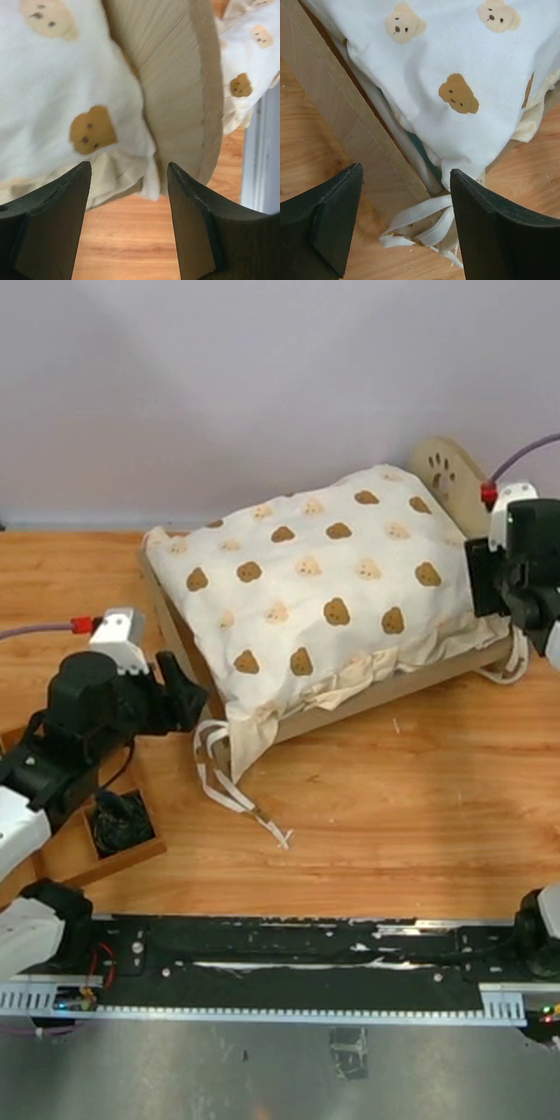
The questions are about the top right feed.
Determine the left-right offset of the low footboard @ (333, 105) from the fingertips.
6.9 centimeters to the left to line up with the low footboard @ (333, 105).
